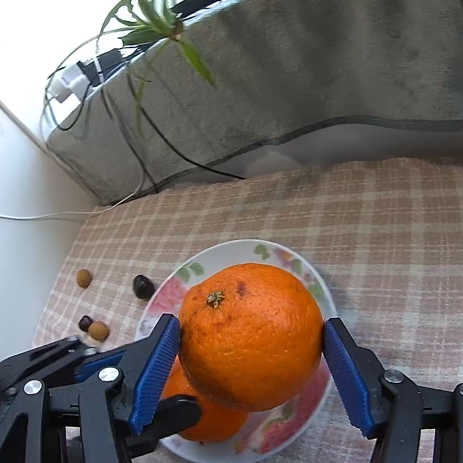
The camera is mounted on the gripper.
Input: Exceeds 10cm in width: the orange at (252, 324)? Return a boolean.
Output: false
Input: For the plate and the orange at (252, 324), whose distance to the camera is larger?
Output: the plate
